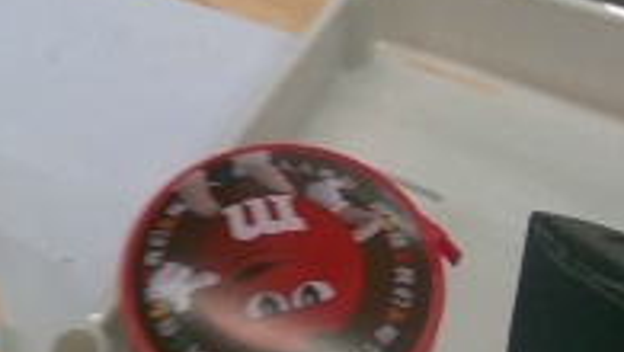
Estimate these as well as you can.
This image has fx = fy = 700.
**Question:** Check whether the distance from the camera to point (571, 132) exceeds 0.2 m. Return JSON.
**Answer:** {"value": true}

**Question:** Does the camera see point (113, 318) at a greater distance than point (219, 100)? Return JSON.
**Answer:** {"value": false}

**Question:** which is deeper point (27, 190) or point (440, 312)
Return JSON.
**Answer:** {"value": "point (27, 190)"}

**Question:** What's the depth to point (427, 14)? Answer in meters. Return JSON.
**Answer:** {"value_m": 0.272}

